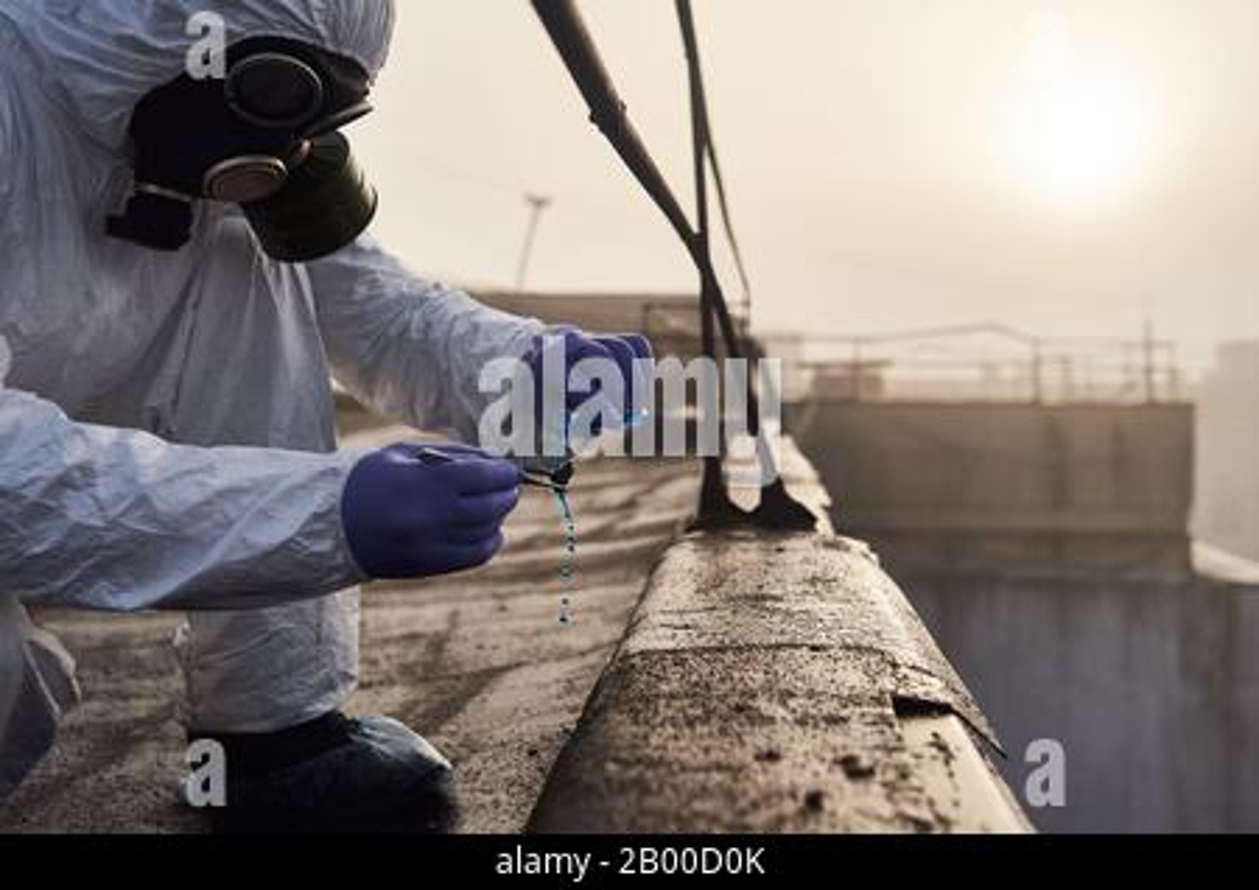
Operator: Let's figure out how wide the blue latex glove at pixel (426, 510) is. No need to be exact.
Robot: 0.1m
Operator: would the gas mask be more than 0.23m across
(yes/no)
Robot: no
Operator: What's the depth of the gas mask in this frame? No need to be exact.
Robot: 1.3m
